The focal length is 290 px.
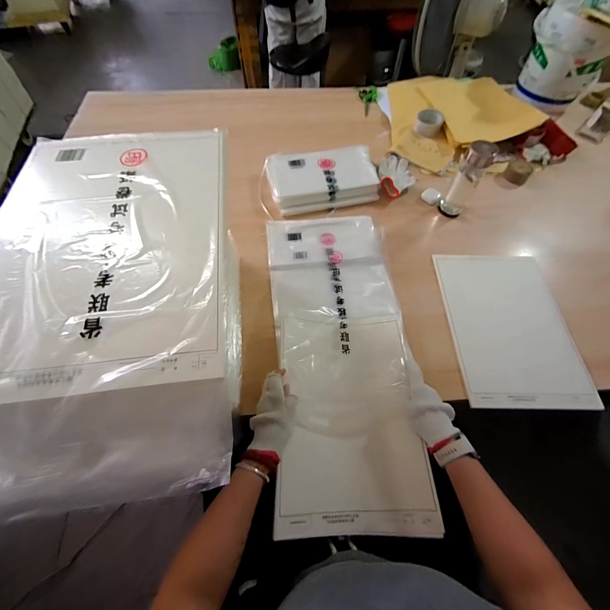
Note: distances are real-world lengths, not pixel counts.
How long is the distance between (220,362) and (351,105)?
1167 millimetres

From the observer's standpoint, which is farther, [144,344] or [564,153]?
[564,153]

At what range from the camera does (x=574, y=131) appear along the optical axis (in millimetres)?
976

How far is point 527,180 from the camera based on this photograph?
0.864 metres

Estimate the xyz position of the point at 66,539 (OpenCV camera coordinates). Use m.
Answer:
(-0.885, 0.869, 1.090)

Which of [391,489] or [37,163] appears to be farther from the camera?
[391,489]

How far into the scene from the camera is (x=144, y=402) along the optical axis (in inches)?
10.27

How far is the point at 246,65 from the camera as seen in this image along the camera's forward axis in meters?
2.222

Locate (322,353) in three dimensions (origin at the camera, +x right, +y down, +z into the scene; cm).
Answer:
(3.4, 9.6, 58.3)

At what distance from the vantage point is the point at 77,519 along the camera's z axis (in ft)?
3.676

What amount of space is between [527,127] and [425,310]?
0.714 m

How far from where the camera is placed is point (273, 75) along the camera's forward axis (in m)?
1.988

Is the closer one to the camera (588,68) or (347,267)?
(347,267)

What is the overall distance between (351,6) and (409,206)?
6.709ft

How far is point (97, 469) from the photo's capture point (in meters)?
0.248

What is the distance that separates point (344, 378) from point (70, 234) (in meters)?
0.461

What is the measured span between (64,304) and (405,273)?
0.671m

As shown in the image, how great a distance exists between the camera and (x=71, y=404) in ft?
0.825

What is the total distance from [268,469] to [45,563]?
4.116ft

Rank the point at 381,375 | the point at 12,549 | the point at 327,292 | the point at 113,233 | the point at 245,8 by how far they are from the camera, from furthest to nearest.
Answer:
1. the point at 245,8
2. the point at 12,549
3. the point at 327,292
4. the point at 381,375
5. the point at 113,233

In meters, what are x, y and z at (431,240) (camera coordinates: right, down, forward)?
(0.354, -0.181, 0.823)

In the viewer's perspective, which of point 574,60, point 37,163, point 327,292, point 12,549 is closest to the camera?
point 37,163

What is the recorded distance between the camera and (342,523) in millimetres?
461
